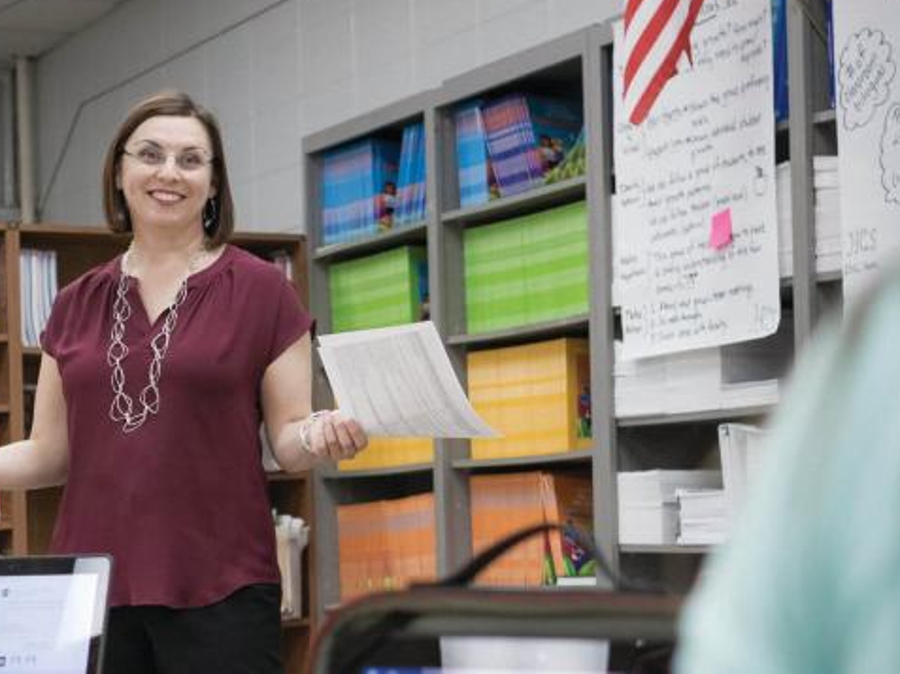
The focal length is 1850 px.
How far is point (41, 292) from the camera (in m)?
5.570
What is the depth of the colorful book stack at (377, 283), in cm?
522.7
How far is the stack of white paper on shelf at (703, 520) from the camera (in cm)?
395.5
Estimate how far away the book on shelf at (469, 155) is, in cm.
484.8
